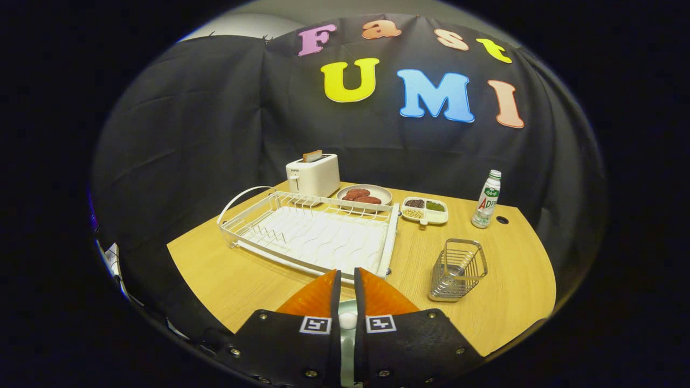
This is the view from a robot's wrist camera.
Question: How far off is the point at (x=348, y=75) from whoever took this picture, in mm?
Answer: 648 millimeters or so.

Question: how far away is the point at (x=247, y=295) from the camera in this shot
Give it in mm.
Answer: Its depth is about 250 millimeters.

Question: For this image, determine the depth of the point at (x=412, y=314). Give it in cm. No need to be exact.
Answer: I'd estimate 7 centimeters.

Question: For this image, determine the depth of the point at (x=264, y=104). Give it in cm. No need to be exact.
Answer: Somewhere near 82 centimeters.

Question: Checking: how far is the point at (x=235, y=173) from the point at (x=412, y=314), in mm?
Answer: Looks like 1027 millimeters.

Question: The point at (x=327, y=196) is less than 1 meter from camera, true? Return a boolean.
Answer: True

